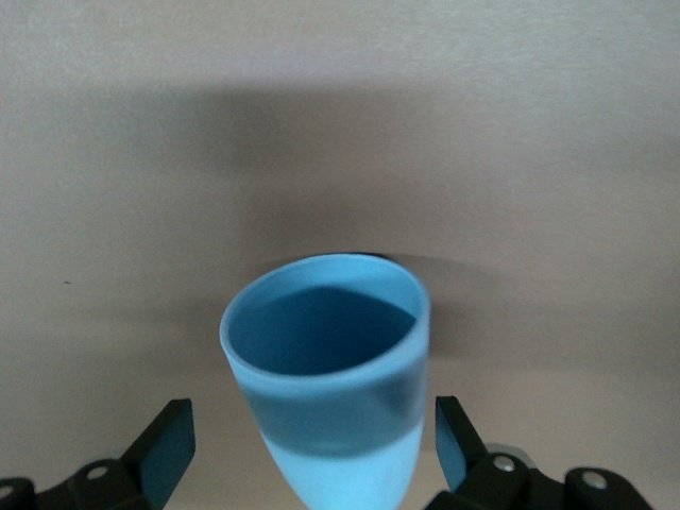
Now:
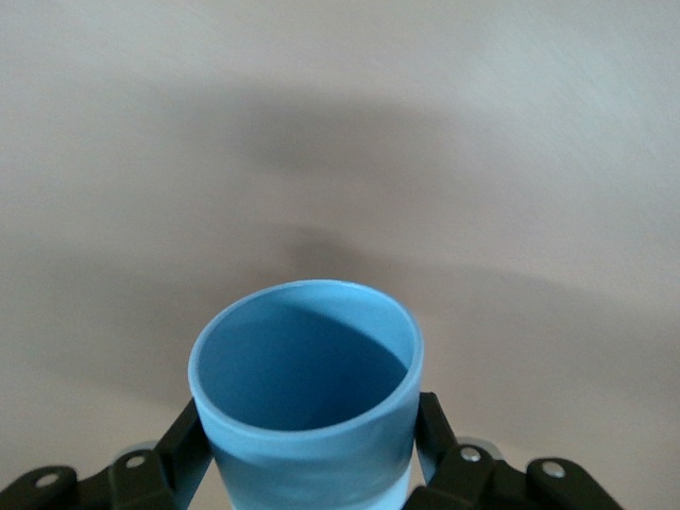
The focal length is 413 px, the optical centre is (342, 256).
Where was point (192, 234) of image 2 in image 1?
out of view
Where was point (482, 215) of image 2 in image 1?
[273, 36]
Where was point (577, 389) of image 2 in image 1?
[485, 278]
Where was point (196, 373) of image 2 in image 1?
moved
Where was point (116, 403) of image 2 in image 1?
out of view
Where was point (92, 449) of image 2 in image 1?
out of view
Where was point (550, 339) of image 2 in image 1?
[428, 212]
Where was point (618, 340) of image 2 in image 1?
[521, 190]
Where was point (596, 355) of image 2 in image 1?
[497, 220]
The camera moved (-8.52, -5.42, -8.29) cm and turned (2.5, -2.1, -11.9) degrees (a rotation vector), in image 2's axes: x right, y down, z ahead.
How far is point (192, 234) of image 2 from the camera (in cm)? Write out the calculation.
Same point in image 1: out of view, so can't triangulate
Depth ~ 28.6 cm
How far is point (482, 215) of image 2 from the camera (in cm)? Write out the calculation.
Same point in image 1: (273, 36)
Lens distortion: small
Corrected for the turn = (273, 36) rotated by (-2.5, 2.1, 11.9) degrees = (333, 52)
Parallax in y = 52 - 215 = -163 px
Pixels from centre = 52 - 256 = -204 px
Depth = (focal length * move down - pixels from centre * move ahead) / parallax = (413 * (-5.42) - (-204) * (-8.29)) / (-163) = (-2238.46 - 1691.16) / (-163) = -3929.62 / (-163) = 24.1 cm
